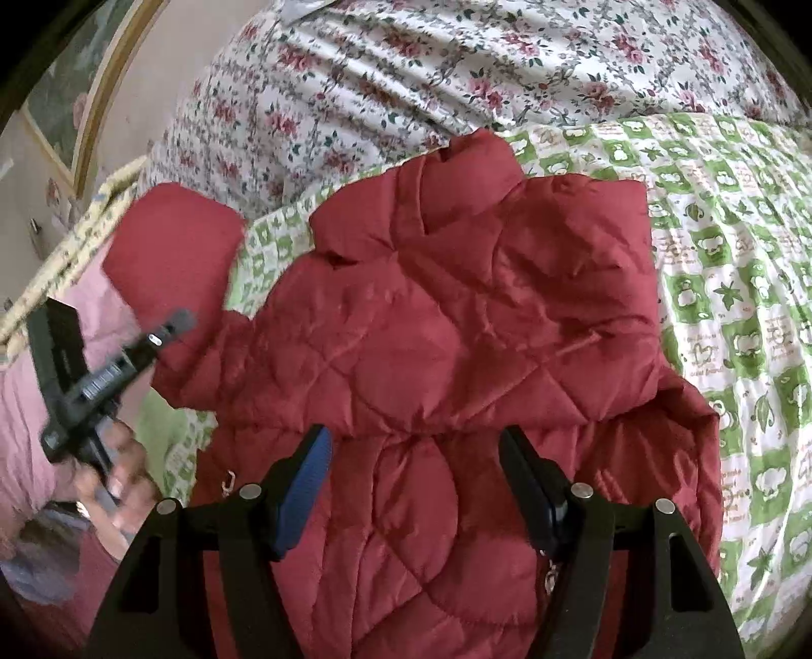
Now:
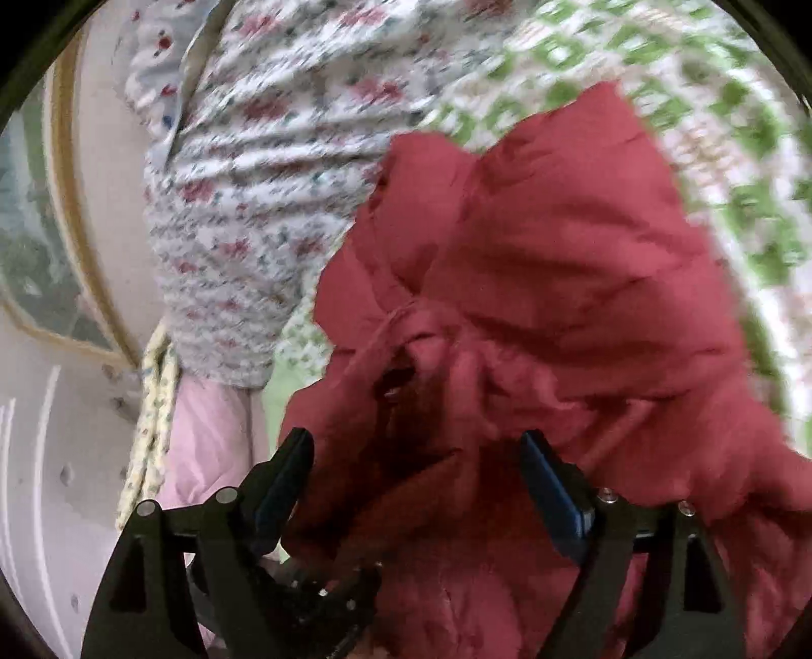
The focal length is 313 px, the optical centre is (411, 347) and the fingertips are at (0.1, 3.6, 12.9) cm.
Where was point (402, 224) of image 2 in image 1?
[453, 184]
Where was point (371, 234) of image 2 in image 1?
[419, 177]
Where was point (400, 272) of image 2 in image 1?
[427, 213]
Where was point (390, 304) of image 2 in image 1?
[402, 231]
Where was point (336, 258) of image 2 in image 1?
[372, 180]
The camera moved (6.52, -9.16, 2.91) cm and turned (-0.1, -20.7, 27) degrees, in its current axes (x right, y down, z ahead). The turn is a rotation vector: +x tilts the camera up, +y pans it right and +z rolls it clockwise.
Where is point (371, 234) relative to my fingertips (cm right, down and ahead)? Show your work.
In image 1: (419, 177)
Lens distortion: too large to triangulate
Depth ≈ 26.6 cm
Right of the camera ≈ -3.6 cm
Down from the camera ≈ -10.0 cm
Offset = (right, down, depth) − fingertips = (-3.6, -10.0, 26.6) − (0.1, 3.6, 12.9) = (-3.7, -13.6, 13.7) cm
Is that point where the fingertips would close? no
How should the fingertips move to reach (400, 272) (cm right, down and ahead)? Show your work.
In image 1: (427, 213)
Lens distortion: too large to triangulate
Depth ≈ 25.4 cm
Right of the camera = (x − centre x) × depth / focal length = (400 − 411) × 25.4 / 313 = -0.9 cm
Down from the camera = (y − centre y) × depth / focal length = (272 − 347) × 25.4 / 313 = -6.1 cm
Offset = (right, down, depth) − fingertips = (-0.9, -6.1, 25.4) − (0.1, 3.6, 12.9) = (-1.0, -9.7, 12.5) cm
Is that point where the fingertips would close? no
